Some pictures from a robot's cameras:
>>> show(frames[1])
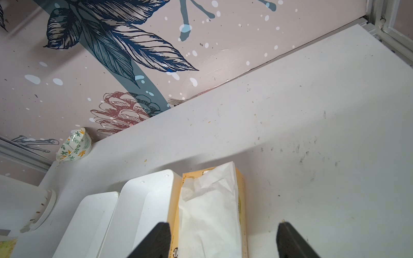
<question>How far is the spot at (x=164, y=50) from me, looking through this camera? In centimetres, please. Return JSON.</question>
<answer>{"value_cm": 48.0}</answer>
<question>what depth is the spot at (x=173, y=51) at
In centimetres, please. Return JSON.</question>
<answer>{"value_cm": 47.9}</answer>
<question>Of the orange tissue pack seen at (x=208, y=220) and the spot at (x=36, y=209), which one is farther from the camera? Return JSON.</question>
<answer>{"value": "spot at (x=36, y=209)"}</answer>
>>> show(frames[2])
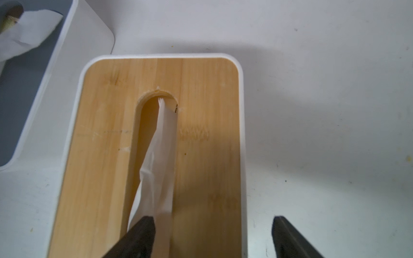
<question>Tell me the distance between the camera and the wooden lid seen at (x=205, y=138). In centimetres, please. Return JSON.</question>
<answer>{"value_cm": 10.4}</answer>
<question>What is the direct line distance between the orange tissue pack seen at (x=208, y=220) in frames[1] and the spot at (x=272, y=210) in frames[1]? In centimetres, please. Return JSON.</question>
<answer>{"value_cm": 9.6}</answer>
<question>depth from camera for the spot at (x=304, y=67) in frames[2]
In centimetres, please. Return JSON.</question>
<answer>{"value_cm": 20.5}</answer>
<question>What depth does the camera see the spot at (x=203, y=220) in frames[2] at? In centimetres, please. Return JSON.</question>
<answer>{"value_cm": 9.3}</answer>
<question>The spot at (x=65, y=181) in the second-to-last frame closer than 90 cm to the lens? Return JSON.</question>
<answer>{"value": true}</answer>
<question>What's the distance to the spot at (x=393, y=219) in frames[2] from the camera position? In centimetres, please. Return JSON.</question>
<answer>{"value_cm": 17.7}</answer>
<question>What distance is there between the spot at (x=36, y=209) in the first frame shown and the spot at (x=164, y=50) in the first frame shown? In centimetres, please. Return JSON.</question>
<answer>{"value_cm": 55.5}</answer>
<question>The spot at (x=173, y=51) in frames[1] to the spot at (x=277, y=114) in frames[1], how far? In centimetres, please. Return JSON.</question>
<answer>{"value_cm": 31.9}</answer>
